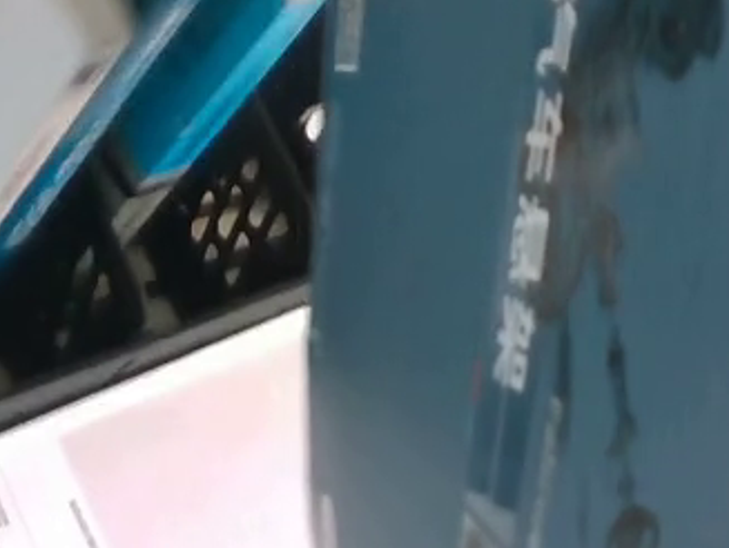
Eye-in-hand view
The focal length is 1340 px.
viewer distance to the surface at (x=163, y=408) (metres) ... 0.507
camera range to the surface at (x=179, y=475) (metres) ... 0.501
viewer distance to the surface at (x=308, y=114) (metres) ... 0.537
the surface at (x=56, y=259) camera depth (metres) ... 0.473
the surface at (x=215, y=417) observed depth (metres) ... 0.518
